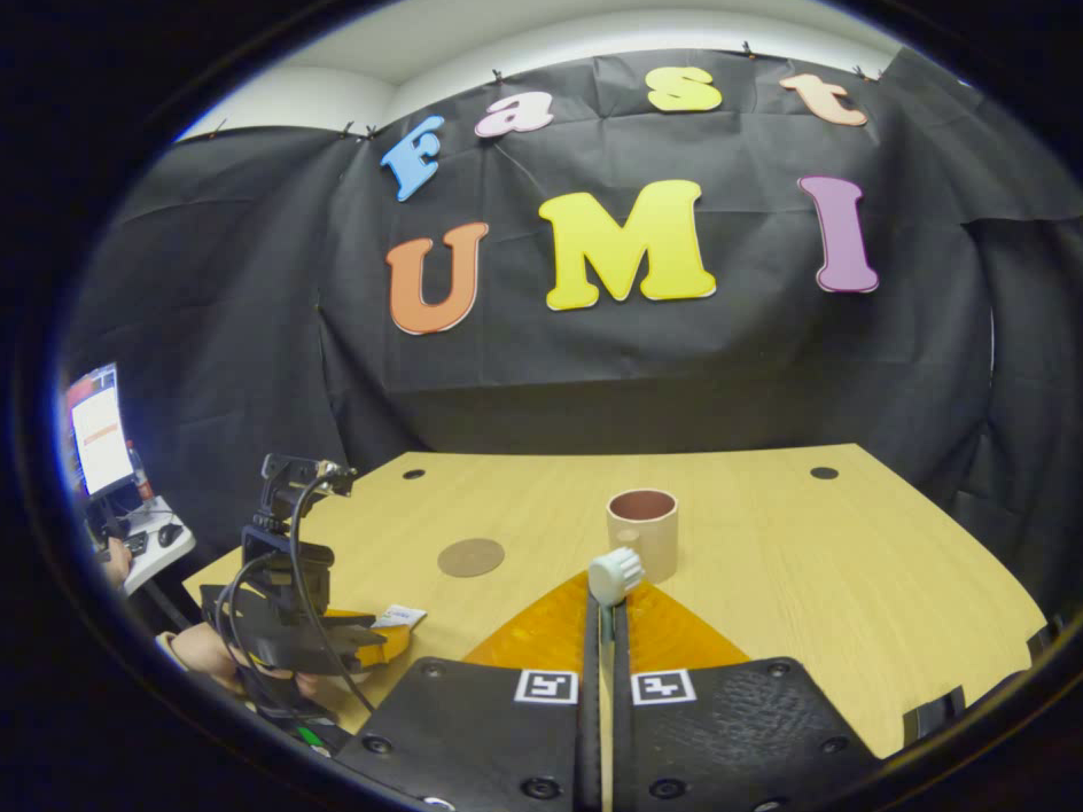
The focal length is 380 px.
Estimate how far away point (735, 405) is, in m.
0.711
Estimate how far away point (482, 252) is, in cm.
75.7
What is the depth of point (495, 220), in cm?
73.1
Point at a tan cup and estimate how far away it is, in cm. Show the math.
Pixel: (640, 508)
Edges: (609, 536), (677, 536)
Apparent size = 677 - 609 = 68 px
Actual size ≈ 7.0 cm
Depth = focal length × actual size / apparent size = 380 × 7.0 / 68 = 39.1 cm
